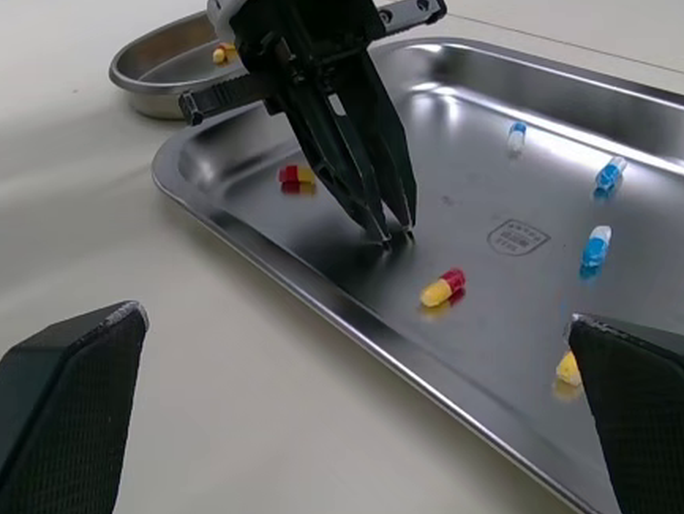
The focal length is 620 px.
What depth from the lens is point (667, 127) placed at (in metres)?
0.30

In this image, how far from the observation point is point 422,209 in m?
0.29

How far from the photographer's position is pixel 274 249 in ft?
0.76

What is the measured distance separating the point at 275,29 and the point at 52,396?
0.20m

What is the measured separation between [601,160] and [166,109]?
0.25 meters

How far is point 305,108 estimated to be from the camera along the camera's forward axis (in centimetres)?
24.6

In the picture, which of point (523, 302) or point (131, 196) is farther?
point (131, 196)

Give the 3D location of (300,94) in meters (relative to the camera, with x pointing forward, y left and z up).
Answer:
(0.246, 0.016, 0.064)

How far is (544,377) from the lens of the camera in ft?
0.67

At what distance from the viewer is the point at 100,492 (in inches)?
3.04

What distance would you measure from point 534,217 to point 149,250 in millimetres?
175

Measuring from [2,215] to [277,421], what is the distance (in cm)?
21.2

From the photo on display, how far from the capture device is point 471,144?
33.2 cm

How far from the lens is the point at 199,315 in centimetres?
24.5

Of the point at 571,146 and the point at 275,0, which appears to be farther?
the point at 571,146

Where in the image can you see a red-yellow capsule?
(226, 54)

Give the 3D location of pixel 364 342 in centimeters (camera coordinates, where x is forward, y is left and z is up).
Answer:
(19.3, -0.7, -2.7)

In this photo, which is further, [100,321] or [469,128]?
[469,128]
